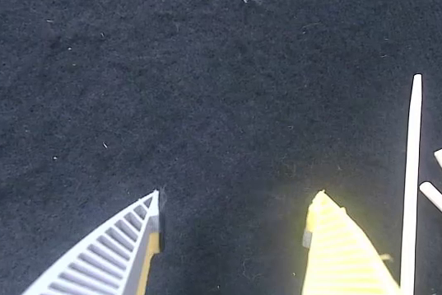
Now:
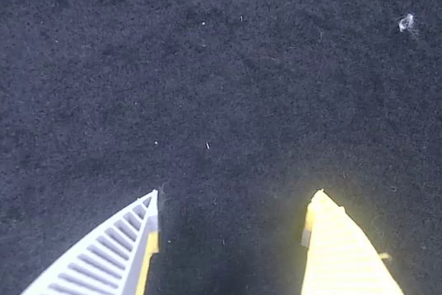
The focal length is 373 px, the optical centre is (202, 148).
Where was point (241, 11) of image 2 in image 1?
[101, 29]
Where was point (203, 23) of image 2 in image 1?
[69, 48]
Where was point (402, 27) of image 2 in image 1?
out of view
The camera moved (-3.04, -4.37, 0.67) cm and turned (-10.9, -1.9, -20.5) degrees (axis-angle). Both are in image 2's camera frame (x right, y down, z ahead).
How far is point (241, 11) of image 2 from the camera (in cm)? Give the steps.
Match in image 1: (101, 29)
Lens distortion: small
Without the rotation = (101, 29) rotated by (10.9, 1.9, 20.5) degrees = (171, -82)
Parallax in y = -82 - 11 = -93 px
Pixels from centre = -82 - 148 = -230 px
Depth = (focal length · move down - pixels from centre · move ahead) / parallax = (373 · (-4.37) - (-230) · 0.67) / (-93) = (-1630.01 - (-154.1)) / (-93) = -1475.91 / (-93) = 15.9 cm
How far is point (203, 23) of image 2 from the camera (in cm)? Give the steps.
Match in image 1: (69, 48)
Lens distortion: small
Without the rotation = (69, 48) rotated by (10.9, 1.9, 20.5) degrees = (132, -73)
Parallax in y = -73 - 23 = -96 px
Pixels from centre = -73 - 148 = -221 px
Depth = (focal length · move down - pixels from centre · move ahead) / parallax = (373 · (-4.37) - (-221) · 0.67) / (-96) = (-1630.01 - (-148.07)) / (-96) = -1481.94 / (-96) = 15.4 cm
